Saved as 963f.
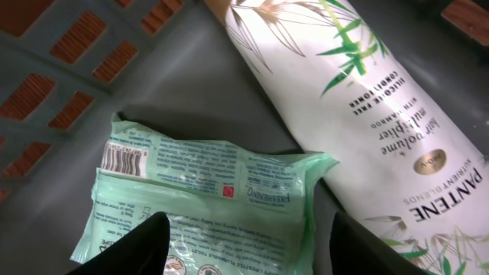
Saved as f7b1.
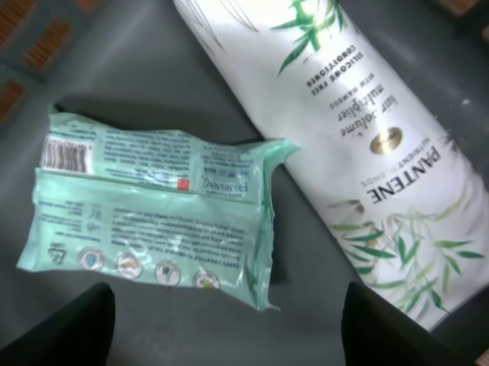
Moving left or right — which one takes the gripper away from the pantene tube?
left
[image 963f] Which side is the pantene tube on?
right
